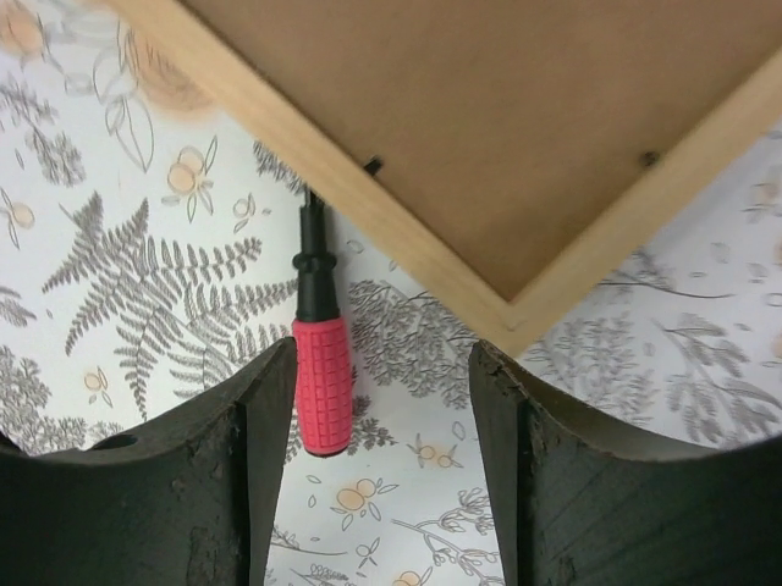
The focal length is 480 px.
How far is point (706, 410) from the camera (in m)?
0.20
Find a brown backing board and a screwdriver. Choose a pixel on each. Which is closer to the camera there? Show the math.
Brown backing board: at (511, 115), depth ≈ 15.8 cm
Screwdriver: at (324, 379), depth ≈ 17.9 cm
Comparison: 15.8 < 17.9
Answer: brown backing board
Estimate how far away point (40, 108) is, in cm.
17.3
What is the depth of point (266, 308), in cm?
19.2
